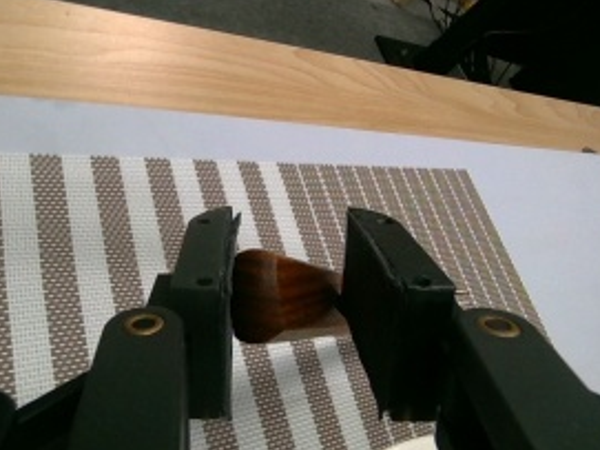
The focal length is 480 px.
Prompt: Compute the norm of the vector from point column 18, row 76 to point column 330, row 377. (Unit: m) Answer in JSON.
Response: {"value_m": 0.195}

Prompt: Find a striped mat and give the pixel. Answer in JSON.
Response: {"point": [32, 247]}

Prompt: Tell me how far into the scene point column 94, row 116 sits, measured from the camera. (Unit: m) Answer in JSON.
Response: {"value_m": 0.197}

